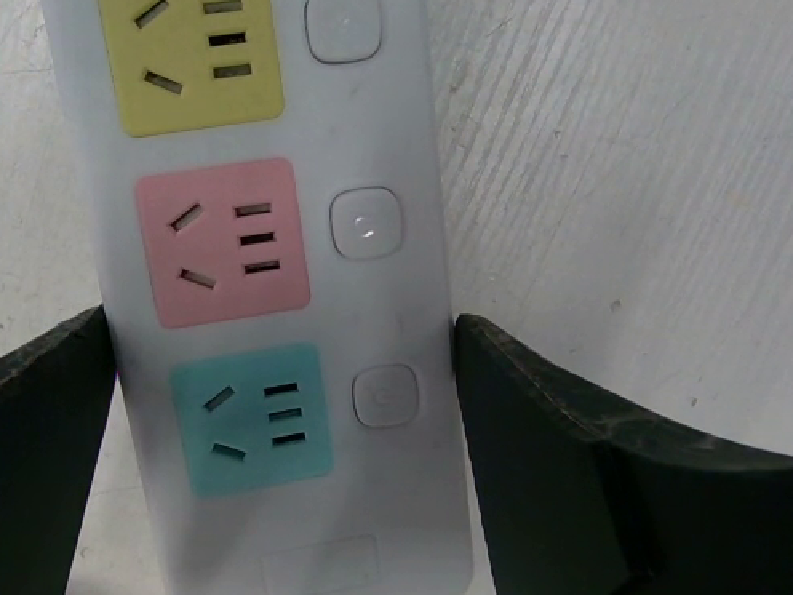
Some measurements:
The physical width of the teal socket comes out to 33 mm.
Measured from the camera, the strip is 131 mm away.
From the viewpoint of this photo, the teal socket is 142 mm away.
